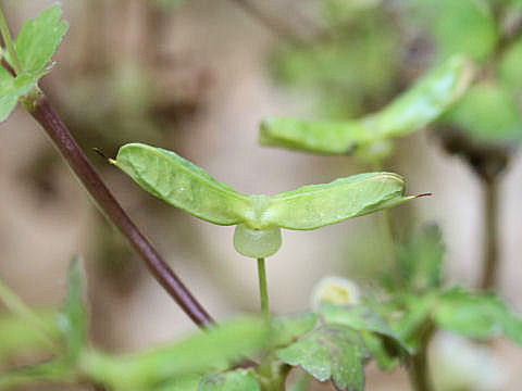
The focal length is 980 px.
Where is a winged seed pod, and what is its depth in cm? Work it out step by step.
Pixel: (257, 206)
Edges: (111, 161), (411, 198)
Size in pixels = sqrt((411 - 111)^2 + (198 - 161)^2) = 302 px
Physical size: about 2.1 cm
Depth = focal length * physical size / size in pixels = 980 * 2.1 / 302 = 6.8 cm
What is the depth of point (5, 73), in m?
0.071
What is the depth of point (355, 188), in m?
0.067
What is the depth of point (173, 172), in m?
0.067
